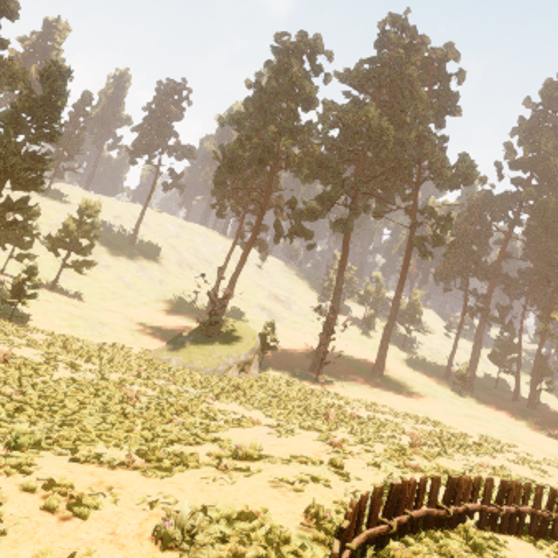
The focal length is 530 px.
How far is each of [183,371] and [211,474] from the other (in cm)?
2148

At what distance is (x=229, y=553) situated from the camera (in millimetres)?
8567

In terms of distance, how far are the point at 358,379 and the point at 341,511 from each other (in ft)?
135

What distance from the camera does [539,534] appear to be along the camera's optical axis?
14.0 metres

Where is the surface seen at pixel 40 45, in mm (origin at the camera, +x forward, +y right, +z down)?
(78667, -33571, -34073)

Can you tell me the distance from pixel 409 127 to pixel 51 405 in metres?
45.0

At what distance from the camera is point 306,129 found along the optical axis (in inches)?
1763

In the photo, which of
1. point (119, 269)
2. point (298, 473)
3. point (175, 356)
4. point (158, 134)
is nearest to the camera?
point (298, 473)

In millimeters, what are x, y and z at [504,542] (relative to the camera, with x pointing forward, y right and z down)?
(12031, 5174, 5885)

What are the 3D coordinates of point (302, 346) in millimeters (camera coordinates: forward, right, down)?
(60595, 3089, 7203)

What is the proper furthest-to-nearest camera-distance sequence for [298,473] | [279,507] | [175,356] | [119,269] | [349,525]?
[119,269], [175,356], [298,473], [279,507], [349,525]

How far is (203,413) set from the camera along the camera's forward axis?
71.9 feet

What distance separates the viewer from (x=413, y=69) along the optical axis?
1871 inches

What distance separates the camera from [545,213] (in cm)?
5957

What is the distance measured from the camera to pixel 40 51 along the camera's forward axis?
7872 cm

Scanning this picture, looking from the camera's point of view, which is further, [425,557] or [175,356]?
[175,356]

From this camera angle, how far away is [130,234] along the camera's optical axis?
82.6 meters

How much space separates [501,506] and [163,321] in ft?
145

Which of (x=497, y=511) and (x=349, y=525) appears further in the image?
(x=497, y=511)

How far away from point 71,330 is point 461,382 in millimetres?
40370

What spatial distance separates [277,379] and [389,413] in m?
7.96

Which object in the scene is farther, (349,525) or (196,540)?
(196,540)

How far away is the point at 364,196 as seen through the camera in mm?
53526
